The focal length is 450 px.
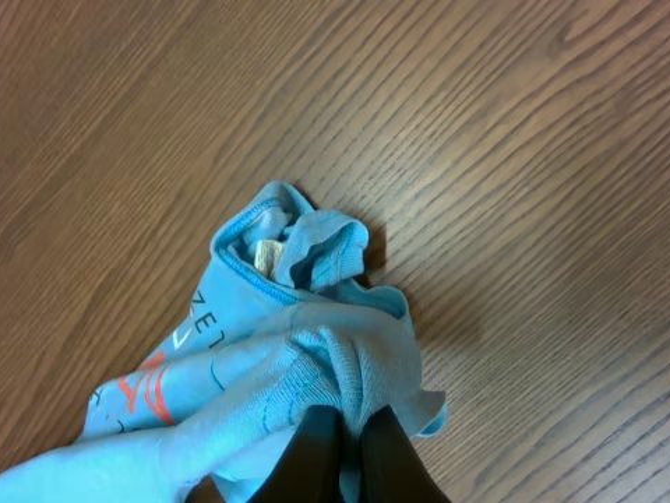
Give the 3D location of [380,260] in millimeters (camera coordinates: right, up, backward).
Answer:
(30, -6, -298)

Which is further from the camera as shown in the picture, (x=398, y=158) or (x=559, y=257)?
(x=398, y=158)

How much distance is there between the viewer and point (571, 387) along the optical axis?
10.50 inches

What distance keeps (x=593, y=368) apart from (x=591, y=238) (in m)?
0.077

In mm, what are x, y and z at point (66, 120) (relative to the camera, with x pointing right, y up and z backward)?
(-217, 106, -370)

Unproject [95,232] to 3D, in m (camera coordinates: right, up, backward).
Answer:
(-0.191, 0.015, -0.367)

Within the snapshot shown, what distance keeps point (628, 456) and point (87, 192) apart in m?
0.422

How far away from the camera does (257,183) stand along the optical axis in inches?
12.68

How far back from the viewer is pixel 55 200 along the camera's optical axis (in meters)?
0.377

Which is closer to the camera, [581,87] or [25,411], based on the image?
[581,87]

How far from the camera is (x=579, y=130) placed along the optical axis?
0.850 feet

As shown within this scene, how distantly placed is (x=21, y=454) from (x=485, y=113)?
0.466 meters

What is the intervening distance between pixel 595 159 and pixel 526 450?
0.592 ft

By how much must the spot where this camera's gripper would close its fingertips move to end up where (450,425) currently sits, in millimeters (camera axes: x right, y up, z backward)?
(72, -78, -195)

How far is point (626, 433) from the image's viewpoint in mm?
259

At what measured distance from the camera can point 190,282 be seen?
342 mm

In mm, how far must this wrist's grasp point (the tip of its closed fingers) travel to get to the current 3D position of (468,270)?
205

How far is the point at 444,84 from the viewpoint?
0.921ft

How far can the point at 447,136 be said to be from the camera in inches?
11.10

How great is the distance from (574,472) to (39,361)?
416mm

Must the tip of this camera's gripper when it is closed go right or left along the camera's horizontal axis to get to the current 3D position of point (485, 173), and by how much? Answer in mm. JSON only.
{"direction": "right", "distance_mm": 90}

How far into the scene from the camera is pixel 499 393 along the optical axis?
0.280m

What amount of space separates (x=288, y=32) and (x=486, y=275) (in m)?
0.210

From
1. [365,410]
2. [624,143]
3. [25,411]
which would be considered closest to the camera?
[365,410]

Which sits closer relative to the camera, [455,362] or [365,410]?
[365,410]

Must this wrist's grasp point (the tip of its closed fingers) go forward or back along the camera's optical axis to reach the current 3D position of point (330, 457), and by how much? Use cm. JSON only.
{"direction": "back", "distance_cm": 2.9}

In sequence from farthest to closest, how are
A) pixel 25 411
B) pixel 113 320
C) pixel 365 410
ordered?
pixel 25 411 → pixel 113 320 → pixel 365 410
